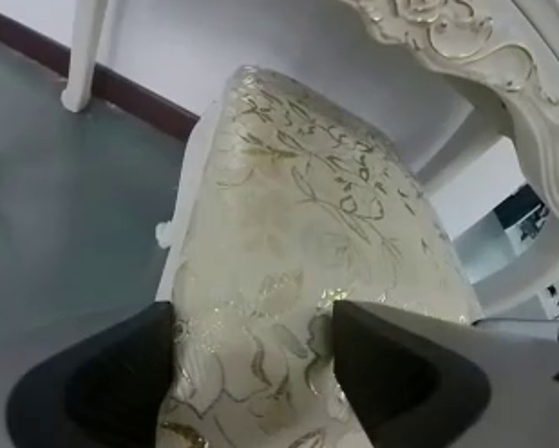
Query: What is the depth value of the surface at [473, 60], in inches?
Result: 6.4 in.
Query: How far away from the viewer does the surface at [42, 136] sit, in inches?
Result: 19.3 in.
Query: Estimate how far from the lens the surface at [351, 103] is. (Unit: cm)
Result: 62.8 cm.
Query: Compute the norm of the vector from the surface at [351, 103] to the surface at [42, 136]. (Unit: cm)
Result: 76.7 cm.
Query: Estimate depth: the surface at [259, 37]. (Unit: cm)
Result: 52.4 cm.
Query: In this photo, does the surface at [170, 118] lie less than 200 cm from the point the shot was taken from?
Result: Yes.
